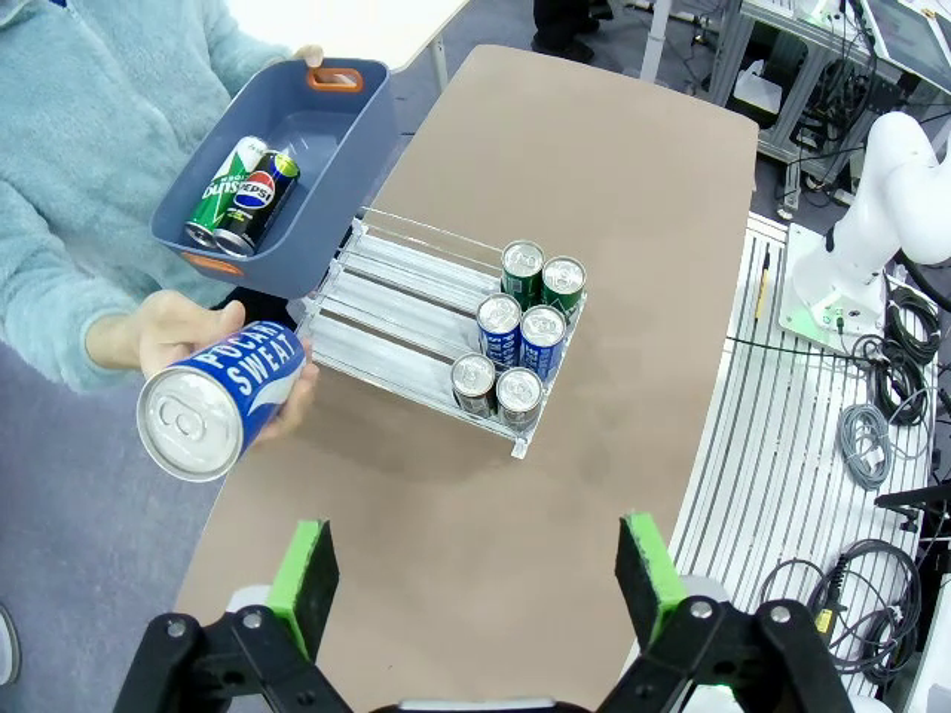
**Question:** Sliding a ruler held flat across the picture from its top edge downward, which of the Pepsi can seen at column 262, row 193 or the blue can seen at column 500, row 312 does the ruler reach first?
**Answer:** the Pepsi can

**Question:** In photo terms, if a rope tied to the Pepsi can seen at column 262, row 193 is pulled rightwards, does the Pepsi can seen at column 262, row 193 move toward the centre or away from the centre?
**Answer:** toward the centre

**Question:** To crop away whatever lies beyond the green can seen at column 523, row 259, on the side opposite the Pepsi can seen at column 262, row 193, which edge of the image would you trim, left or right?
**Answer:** right

